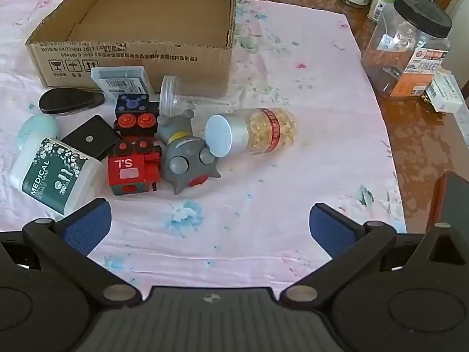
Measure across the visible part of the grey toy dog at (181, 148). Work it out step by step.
Real span ≈ 7.1 cm
Opposite edges: (169, 117), (196, 184)
Span in the image = √((196 - 169)² + (184 - 117)²) = 72 px
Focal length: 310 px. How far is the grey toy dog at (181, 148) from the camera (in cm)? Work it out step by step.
Distance = focal length × real span / span in the image = 310 × 7.1 / 72 = 30.6 cm
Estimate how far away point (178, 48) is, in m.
0.319
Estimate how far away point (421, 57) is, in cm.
33.8
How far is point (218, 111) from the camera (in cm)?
36.7
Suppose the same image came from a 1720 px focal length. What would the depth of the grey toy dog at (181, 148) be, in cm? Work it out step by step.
Distance = focal length × real span / span in the image = 1720 × 7.1 / 72 = 169.6 cm
